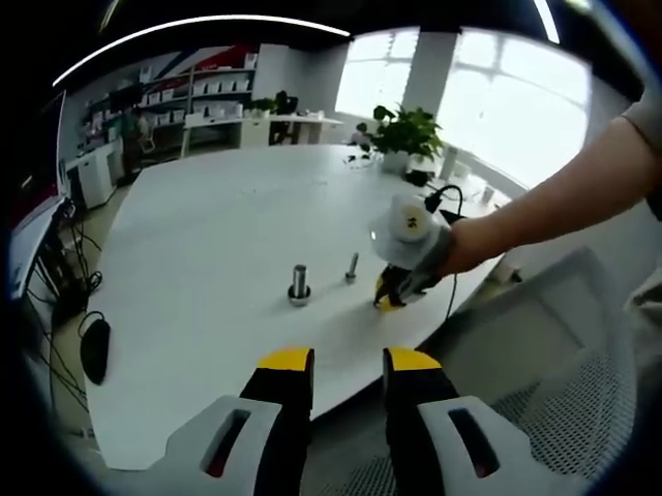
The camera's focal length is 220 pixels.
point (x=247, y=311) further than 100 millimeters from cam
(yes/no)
yes
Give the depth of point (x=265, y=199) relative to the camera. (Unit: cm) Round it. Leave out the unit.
57
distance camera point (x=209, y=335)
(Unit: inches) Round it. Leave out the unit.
10
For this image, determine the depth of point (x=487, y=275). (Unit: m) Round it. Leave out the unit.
0.49
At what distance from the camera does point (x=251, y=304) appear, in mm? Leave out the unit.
310
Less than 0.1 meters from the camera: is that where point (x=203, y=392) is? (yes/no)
no
